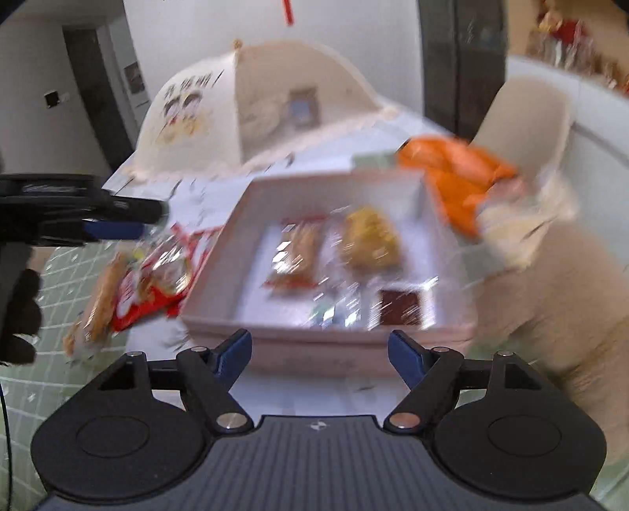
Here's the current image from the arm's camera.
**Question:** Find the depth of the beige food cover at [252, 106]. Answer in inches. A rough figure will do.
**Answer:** 22

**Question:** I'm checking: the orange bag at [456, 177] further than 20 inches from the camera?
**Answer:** no

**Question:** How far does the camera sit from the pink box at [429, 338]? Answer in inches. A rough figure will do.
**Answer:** 7

